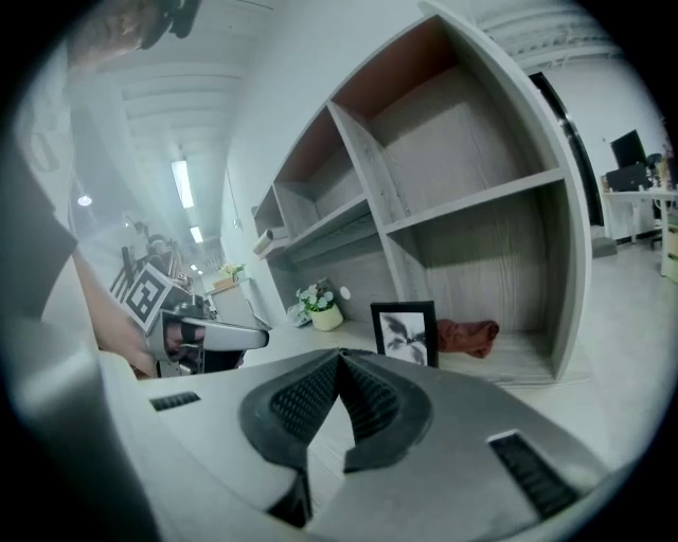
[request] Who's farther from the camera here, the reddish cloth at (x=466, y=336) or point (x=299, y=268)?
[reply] Point (x=299, y=268) is the more distant one.
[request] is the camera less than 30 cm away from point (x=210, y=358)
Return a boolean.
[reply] True
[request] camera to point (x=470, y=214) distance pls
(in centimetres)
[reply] 24.1 cm or so.
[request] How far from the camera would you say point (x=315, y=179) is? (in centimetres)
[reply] The camera is 50.2 cm from point (x=315, y=179).
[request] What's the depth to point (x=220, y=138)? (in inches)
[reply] Around 53.1 in.
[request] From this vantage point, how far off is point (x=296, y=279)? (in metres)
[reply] About 0.794 m.
